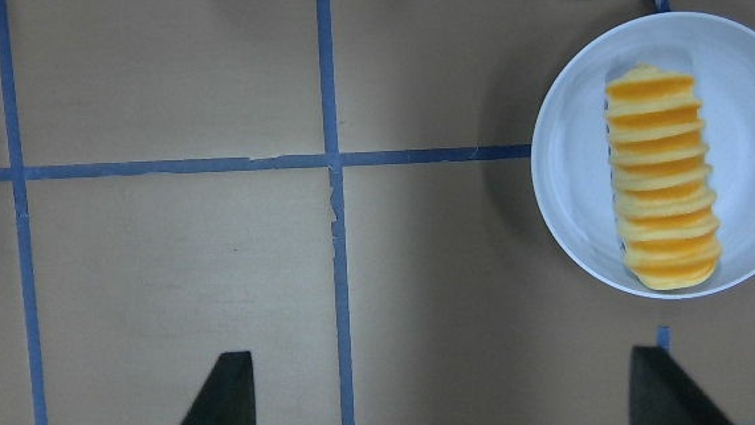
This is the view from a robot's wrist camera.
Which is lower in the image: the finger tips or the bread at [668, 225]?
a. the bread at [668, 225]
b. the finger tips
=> b.
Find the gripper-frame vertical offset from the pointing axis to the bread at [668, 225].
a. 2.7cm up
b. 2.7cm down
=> b.
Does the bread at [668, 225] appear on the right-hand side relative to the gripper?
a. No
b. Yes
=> b.
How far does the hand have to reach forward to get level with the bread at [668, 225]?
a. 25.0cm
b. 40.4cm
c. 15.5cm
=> a.
